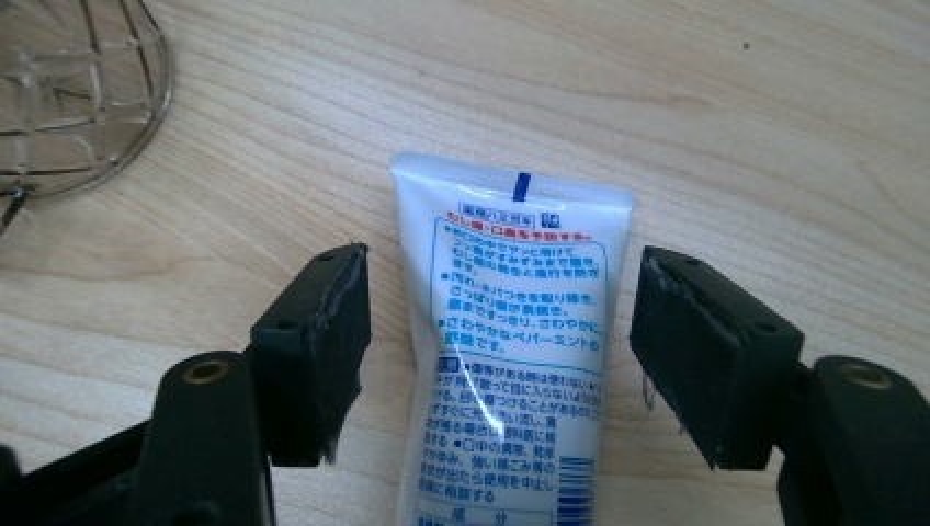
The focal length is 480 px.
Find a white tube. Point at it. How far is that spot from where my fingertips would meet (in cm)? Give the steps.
Where the fingertips would meet: at (501, 290), depth ~ 11.2 cm
White tube: at (505, 362), depth ~ 9.3 cm
Ahead = object depth - fingertip depth = 9.3 - 11.2 = -1.9 cm
Right of the fingertips ~ -0.1 cm
Down from the fingertips ~ 1.3 cm
Total distance = sqrt(ahead**2 + right**2 + down**2) = sqrt((-1.9)**2 + (-0.1)**2 + 1.3**2) = 2.3 cm
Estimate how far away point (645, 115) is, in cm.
13.5
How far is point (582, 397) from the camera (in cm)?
9.4
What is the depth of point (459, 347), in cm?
9.2
